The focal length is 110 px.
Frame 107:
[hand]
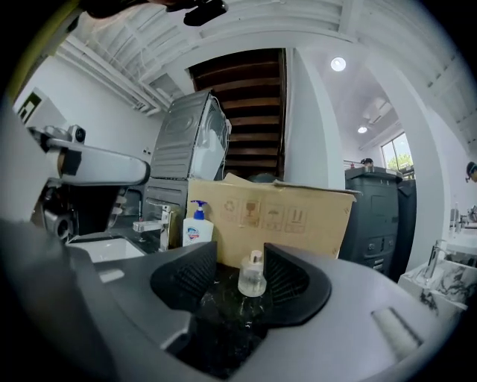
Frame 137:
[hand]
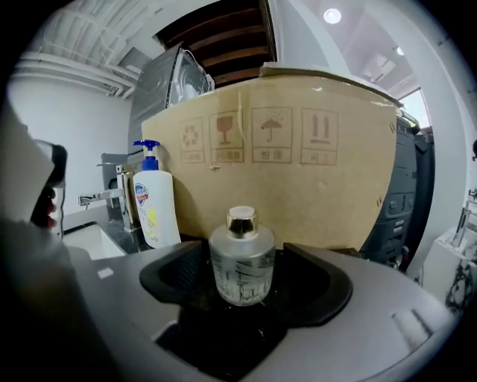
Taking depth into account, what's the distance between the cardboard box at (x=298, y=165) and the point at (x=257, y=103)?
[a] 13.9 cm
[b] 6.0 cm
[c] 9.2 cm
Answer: c
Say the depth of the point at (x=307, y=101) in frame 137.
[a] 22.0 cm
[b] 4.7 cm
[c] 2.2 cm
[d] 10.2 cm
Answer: d
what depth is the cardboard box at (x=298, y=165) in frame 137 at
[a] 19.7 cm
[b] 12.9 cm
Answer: b
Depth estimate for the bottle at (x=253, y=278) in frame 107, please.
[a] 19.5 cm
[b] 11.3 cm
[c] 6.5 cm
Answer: a
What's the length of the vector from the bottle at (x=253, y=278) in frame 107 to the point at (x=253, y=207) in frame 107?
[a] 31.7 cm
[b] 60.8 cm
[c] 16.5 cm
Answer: c
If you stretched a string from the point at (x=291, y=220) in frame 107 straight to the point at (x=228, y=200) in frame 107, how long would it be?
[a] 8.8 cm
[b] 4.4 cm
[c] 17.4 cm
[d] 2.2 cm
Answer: c
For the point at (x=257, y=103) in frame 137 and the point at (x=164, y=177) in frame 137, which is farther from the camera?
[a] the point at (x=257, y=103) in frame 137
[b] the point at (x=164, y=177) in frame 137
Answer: b
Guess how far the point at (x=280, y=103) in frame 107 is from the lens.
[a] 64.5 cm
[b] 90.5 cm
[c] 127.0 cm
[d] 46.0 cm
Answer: c
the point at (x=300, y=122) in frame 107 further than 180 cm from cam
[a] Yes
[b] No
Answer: b
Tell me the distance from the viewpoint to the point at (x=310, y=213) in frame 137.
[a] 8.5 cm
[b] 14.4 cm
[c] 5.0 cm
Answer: b
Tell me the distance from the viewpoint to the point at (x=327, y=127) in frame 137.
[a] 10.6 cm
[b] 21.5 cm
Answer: a
